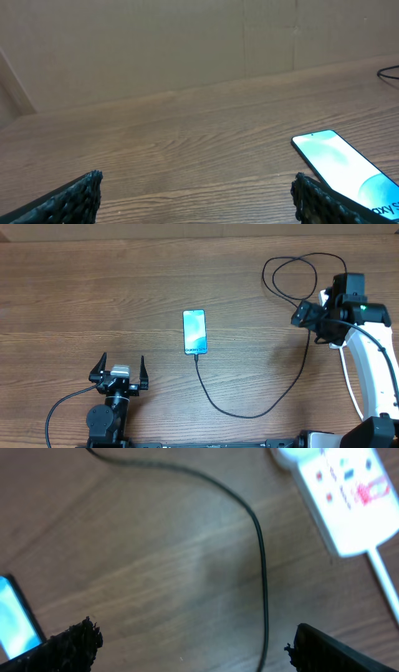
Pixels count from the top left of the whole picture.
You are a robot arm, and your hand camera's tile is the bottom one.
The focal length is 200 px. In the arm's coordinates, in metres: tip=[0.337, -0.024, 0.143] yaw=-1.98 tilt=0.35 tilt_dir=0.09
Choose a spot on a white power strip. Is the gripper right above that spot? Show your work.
White power strip: at (349, 498)
Where the gripper would land: (219, 573)
Offset right in the picture ~ 0.120 m
Offset up in the picture ~ 0.080 m
Picture right, in the arm's axes = (cos(yaw), sin(yaw)) = (cos(-1.98), sin(-1.98)) = (-0.398, -0.917)
Picture up, in the arm's axes = (-sin(yaw), cos(yaw)) = (0.917, -0.398)
Move = offset right * picture right + offset up * picture up = 0.120 * (-0.398, -0.917) + 0.080 * (0.917, -0.398) = (0.026, -0.142) m
Target = tip + move = (0.337, -0.024) + (0.026, -0.142) = (0.363, -0.166) m
Length of the move = sqrt(0.026**2 + (-0.142)**2) = 0.144 m
Lined up (within 0.02 m)? 0.144 >= 0.02, so no
